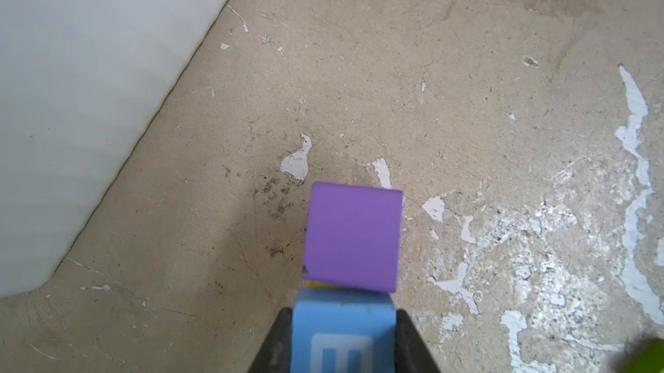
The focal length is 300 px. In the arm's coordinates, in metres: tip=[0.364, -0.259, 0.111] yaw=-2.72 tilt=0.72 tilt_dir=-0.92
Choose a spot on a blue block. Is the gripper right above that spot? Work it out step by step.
Blue block: at (340, 356)
Spot straight below the gripper: (339, 331)
Offset right in the image ≈ 0.002 m
Offset up in the image ≈ -0.003 m
Image right, in the arm's axes = (cos(yaw), sin(yaw)) = (cos(-2.72), sin(-2.72)) = (-0.912, -0.409)
Image up, in the arm's axes = (-sin(yaw), cos(yaw)) = (0.409, -0.912)
Move = offset right × image right + offset up × image up = 0.002 × (-0.912, -0.409) + (-0.003) × (0.409, -0.912) = (-0.003, 0.002) m
Target = tip + move = (0.364, -0.259) + (-0.003, 0.002) = (0.361, -0.257) m
Length of the move = √((-0.003)² + 0.002²) = 0.004 m
Lined up (within 0.02 m)? 0.004 < 0.02, so yes
